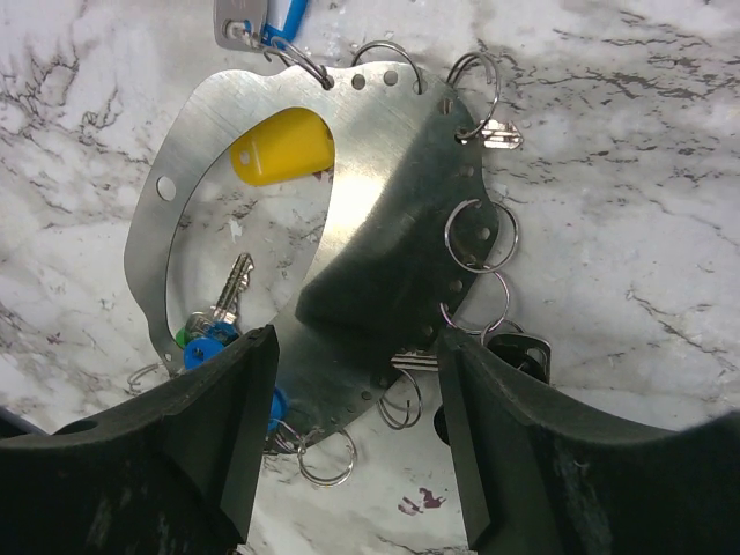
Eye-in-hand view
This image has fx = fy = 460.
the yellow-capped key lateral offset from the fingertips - 2.3 cm left.
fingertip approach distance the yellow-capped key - 5.2 cm.
